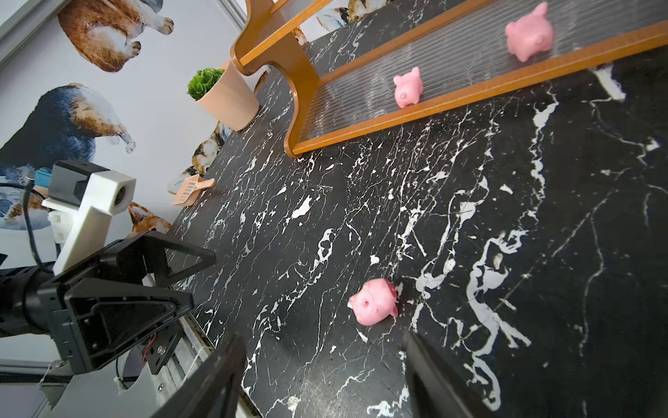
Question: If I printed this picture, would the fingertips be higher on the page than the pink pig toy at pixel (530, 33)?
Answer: No

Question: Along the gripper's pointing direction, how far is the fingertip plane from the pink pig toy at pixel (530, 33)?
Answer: Approx. 20.4 centimeters

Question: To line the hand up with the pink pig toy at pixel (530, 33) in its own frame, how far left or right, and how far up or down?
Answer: Right: 19.1 centimeters; up: 12.9 centimeters

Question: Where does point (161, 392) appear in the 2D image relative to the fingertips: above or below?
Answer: Below

